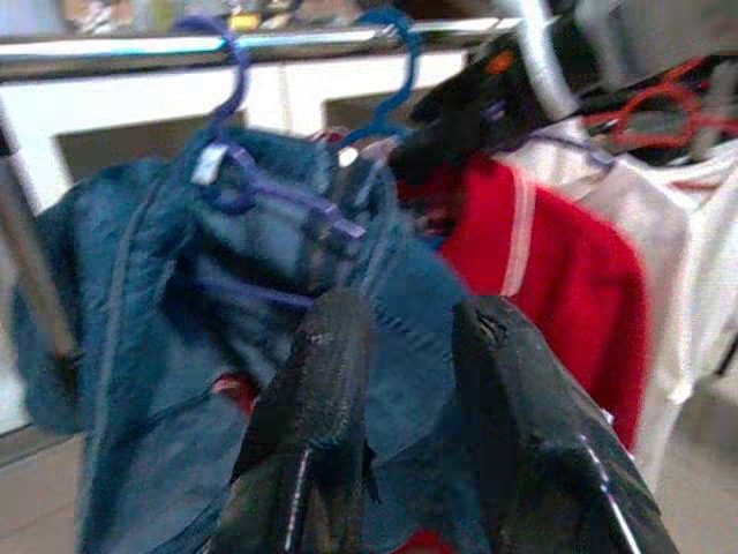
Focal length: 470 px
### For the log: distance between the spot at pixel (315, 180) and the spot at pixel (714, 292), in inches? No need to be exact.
15 inches

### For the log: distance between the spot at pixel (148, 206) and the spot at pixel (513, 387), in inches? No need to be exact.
10 inches

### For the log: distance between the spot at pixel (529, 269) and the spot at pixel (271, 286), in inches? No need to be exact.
8 inches

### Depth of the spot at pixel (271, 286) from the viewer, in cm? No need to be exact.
32 centimetres

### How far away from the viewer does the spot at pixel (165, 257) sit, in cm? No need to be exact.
29 centimetres

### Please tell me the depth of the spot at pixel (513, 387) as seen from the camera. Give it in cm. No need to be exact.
7 centimetres

